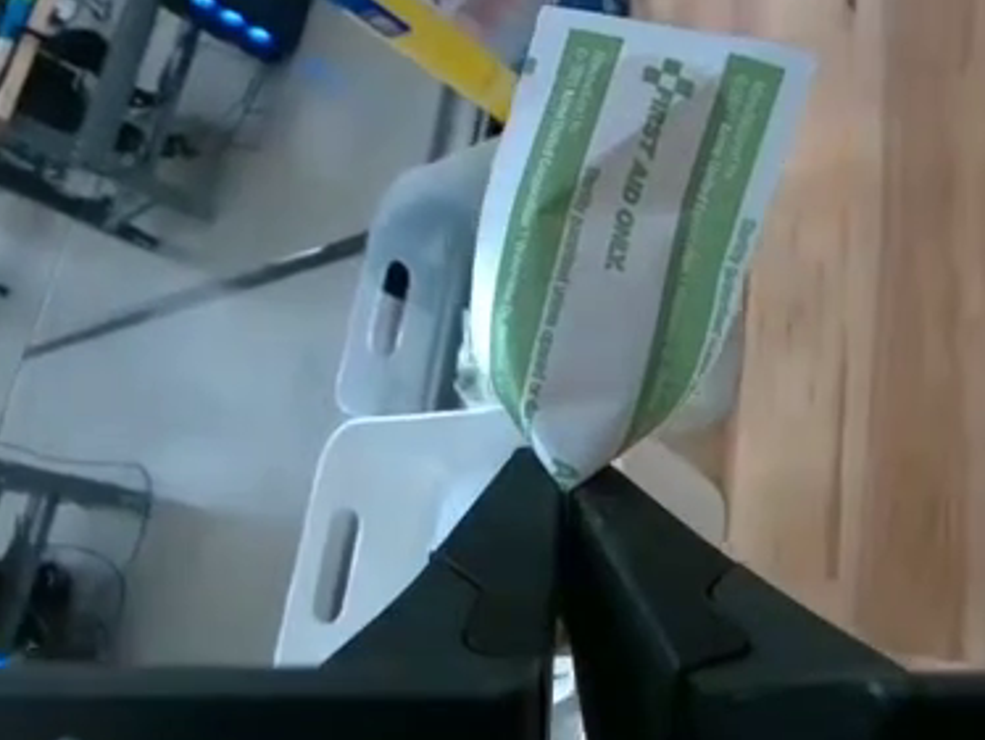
Range to the green-and-white packet in centimeters?
Answer:
10 cm
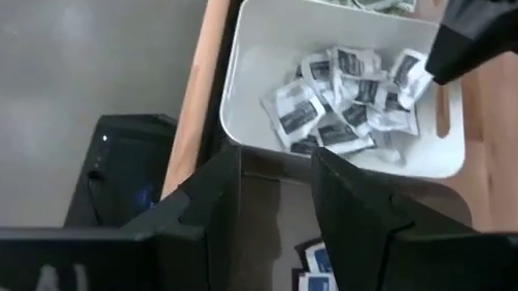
Range to the white packet at (294, 107) in centimeters?
Answer:
32 cm
